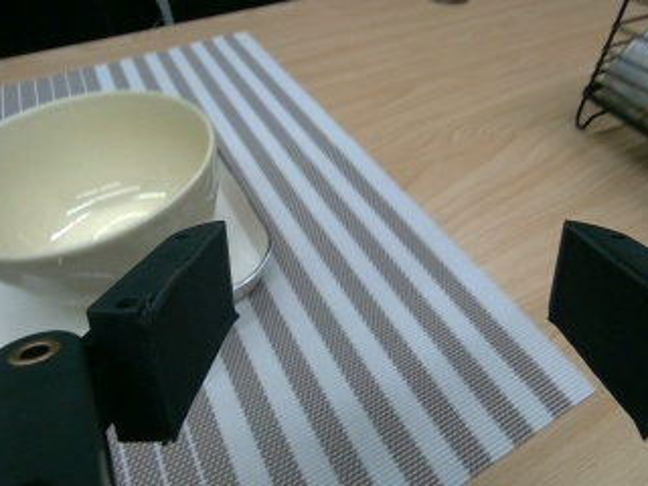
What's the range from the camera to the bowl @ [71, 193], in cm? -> 25.4 centimeters
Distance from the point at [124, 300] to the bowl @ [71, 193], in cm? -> 21.6 centimeters
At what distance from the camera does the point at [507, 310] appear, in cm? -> 21.5 centimeters
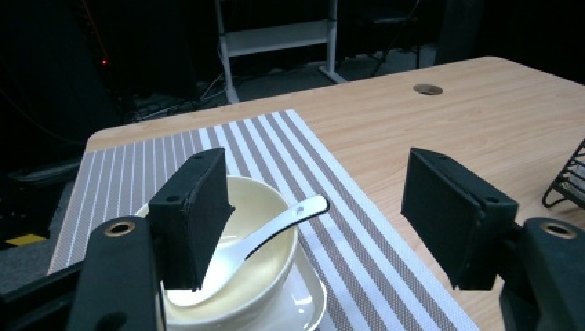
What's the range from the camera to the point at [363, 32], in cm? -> 232.0 centimeters
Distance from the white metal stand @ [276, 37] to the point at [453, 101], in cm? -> 169.0 centimeters
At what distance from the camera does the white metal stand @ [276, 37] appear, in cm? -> 196.2 centimeters
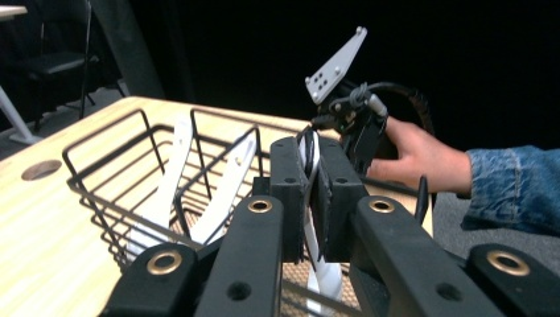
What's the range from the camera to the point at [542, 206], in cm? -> 28.2 centimeters
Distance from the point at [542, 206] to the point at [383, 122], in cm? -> 17.3 centimeters
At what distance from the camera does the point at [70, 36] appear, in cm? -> 202.8 centimeters
